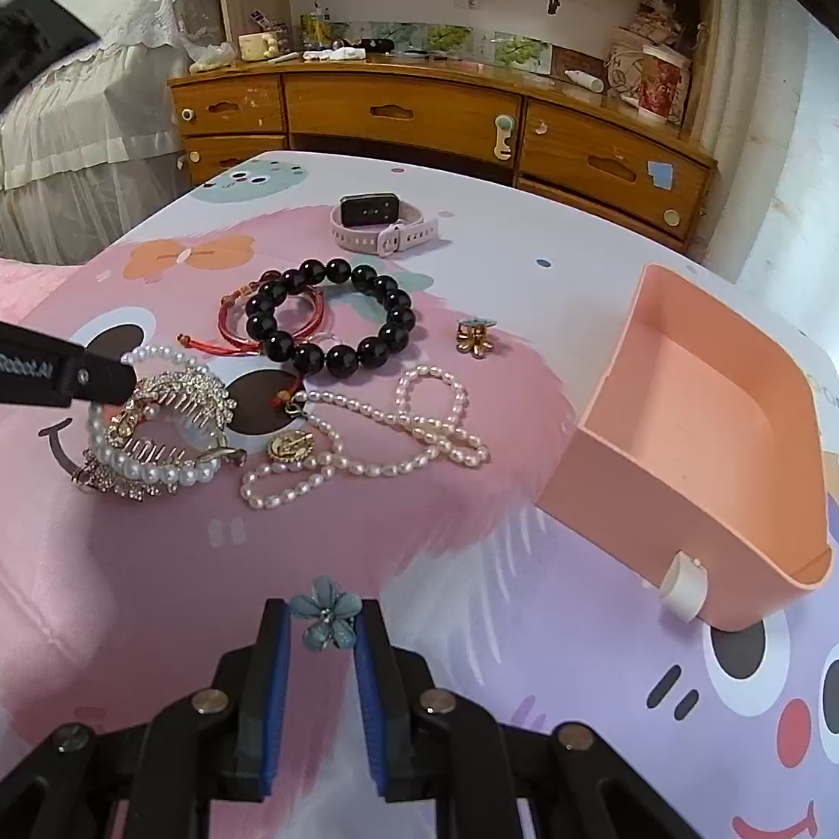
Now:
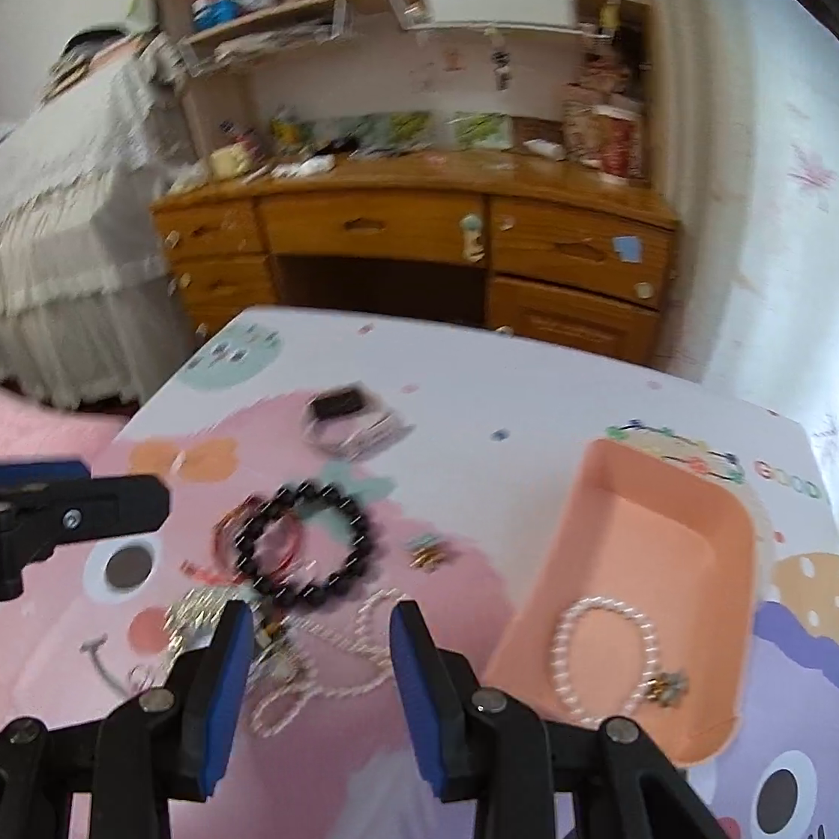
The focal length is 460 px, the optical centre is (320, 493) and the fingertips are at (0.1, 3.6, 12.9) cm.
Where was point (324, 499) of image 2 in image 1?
[353, 282]
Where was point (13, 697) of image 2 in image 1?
out of view
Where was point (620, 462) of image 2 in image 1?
[678, 299]
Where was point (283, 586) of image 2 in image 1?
[303, 347]
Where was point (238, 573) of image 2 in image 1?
[245, 342]
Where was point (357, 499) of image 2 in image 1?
[392, 281]
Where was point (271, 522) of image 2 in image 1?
[290, 296]
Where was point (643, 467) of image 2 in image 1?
[700, 310]
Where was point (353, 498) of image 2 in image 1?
[388, 279]
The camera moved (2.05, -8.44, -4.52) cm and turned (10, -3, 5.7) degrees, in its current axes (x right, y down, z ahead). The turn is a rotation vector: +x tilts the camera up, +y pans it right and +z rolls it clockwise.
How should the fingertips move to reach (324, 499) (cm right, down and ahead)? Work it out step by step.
In image 1: (353, 282)
Lens distortion: too large to triangulate
Depth by eye ≈ 30.6 cm
Right of the camera = (x - centre x) * depth / focal length = (324 - 320) * 30.6 / 460 = 0.3 cm
Down from the camera = (y - centre y) * depth / focal length = (499 - 493) * 30.6 / 460 = 0.4 cm
From the fingertips = (right, down, depth) - fingertips = (0.3, 0.4, 30.6) - (0.1, 3.6, 12.9) = (0.2, -3.2, 17.7) cm
Between the fingers? no
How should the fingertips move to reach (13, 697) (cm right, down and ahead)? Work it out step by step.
In image 1: out of view, so can't triangulate
Depth by eye ≈ 24.7 cm
Right of the camera ≈ -21.7 cm
Down from the camera ≈ 14.4 cm
From the fingertips = (right, down, depth) - fingertips = (-21.7, 14.4, 24.7) - (0.1, 3.6, 12.9) = (-21.8, 10.8, 11.8) cm
Between the fingers? no
